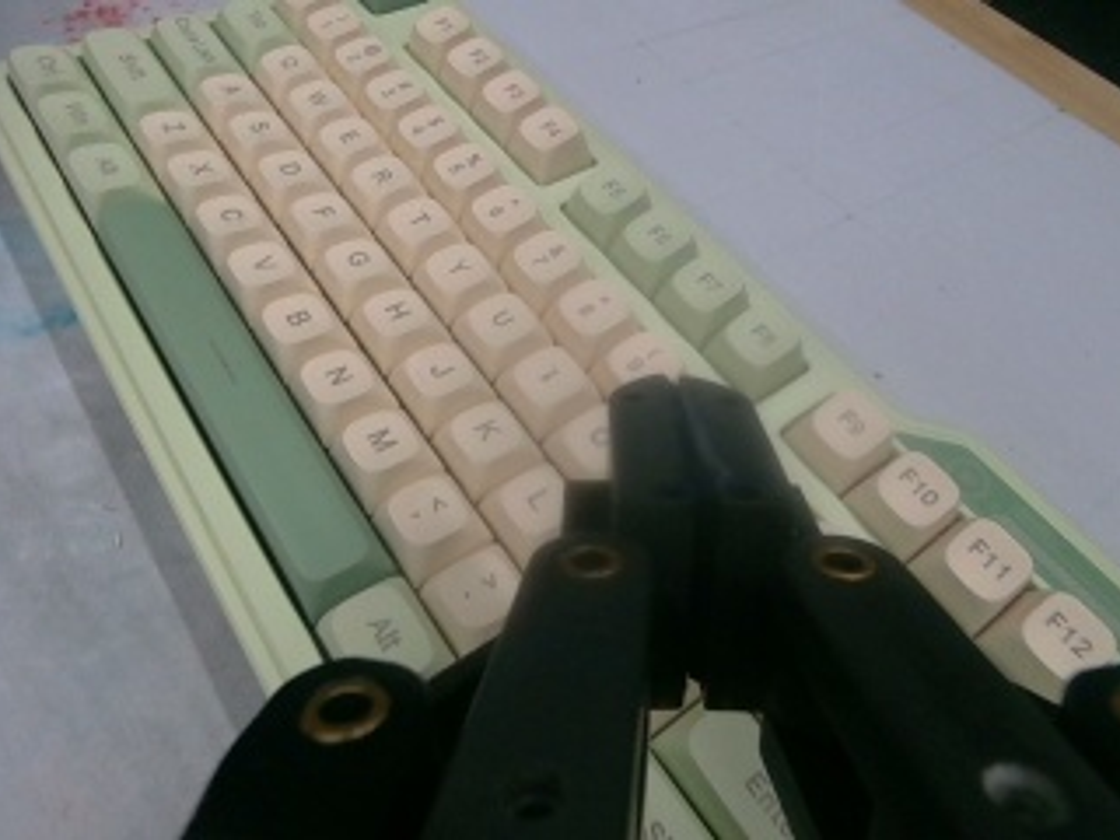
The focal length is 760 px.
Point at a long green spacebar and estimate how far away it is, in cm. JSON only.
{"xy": [330, 558], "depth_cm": 13.9}
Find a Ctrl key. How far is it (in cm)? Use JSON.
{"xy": [379, 624], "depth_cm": 13.3}
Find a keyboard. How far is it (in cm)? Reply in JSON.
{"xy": [379, 260], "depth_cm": 18.0}
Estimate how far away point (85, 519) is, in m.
0.164
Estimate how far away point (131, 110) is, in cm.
20.0
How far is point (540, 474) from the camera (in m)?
0.154
